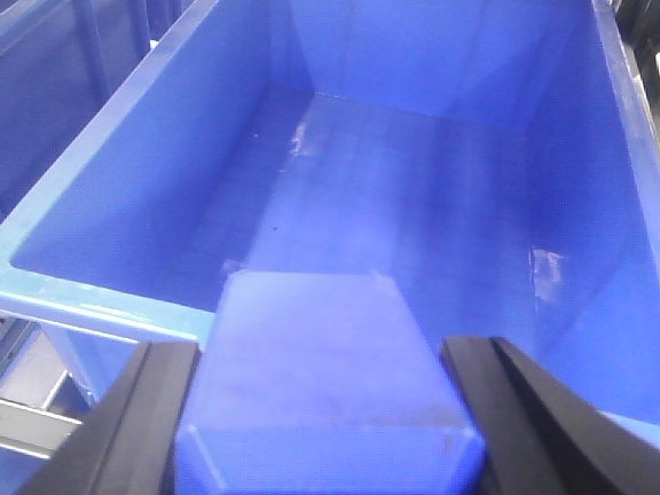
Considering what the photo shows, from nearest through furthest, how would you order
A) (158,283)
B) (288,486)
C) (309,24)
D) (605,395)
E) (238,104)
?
(288,486) → (605,395) → (158,283) → (238,104) → (309,24)

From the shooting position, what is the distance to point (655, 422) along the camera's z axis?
282mm

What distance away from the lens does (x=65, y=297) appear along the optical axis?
0.866ft

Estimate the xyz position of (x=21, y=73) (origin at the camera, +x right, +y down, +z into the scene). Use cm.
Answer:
(-24.5, -13.8, 44.6)

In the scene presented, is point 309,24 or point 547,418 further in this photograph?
point 309,24

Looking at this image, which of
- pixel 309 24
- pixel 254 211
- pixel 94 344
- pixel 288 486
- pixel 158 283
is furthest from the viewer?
pixel 309 24

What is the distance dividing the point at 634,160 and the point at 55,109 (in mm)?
468

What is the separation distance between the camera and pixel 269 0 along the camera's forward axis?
0.603 metres

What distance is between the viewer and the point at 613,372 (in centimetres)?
33.4

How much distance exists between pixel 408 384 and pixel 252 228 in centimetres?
44.1

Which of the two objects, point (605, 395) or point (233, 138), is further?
point (233, 138)

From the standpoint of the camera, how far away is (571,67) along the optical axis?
548 millimetres

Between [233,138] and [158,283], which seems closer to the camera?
[158,283]

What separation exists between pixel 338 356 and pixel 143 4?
24.50 inches

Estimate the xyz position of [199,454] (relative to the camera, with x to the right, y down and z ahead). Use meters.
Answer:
(-0.016, 0.025, 0.070)

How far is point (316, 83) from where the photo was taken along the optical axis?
2.186 feet

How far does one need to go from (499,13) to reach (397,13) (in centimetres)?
10.3

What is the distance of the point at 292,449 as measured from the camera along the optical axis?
0.070 metres

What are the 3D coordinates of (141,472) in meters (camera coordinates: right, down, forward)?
(-0.024, 0.029, 0.074)

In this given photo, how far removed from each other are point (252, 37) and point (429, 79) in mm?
202

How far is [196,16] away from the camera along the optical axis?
448 millimetres

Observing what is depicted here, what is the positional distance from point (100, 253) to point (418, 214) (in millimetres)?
305

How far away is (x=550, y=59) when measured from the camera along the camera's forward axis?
1.953 feet
